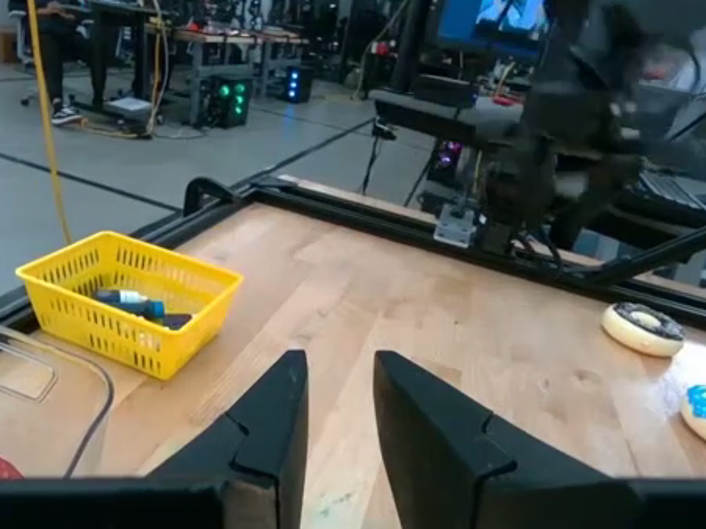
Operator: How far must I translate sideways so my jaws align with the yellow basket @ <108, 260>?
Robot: My estimate is 0.187 m to the left.
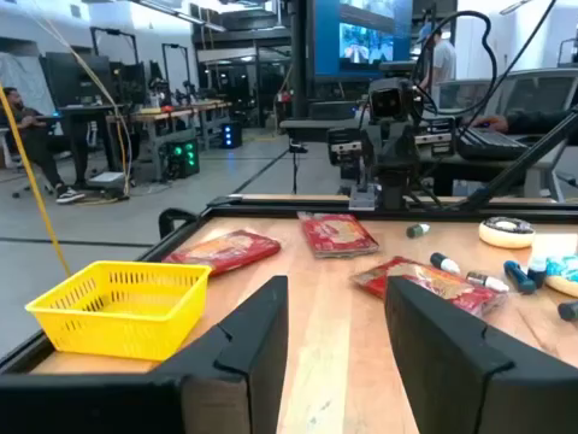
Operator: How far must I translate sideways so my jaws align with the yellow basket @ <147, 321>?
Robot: My estimate is 0.148 m to the left.
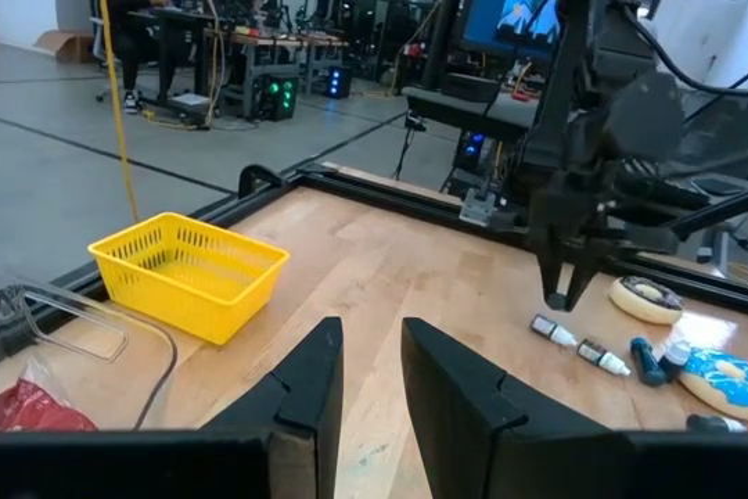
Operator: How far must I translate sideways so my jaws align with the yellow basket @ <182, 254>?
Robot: My estimate is 0.173 m to the left.
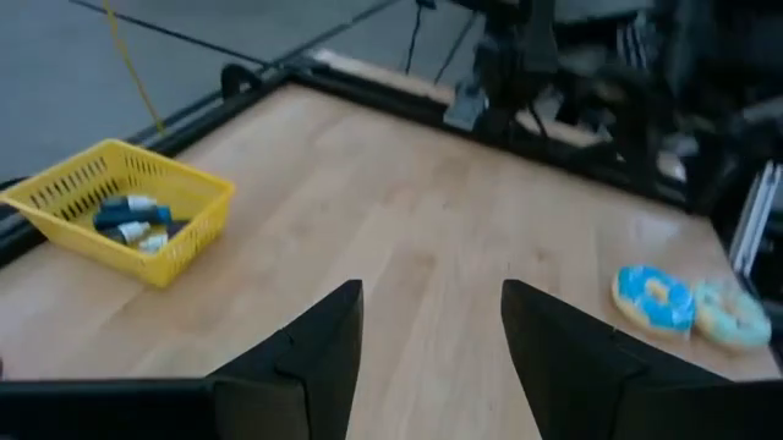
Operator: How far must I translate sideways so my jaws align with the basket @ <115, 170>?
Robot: My estimate is 0.303 m to the left.
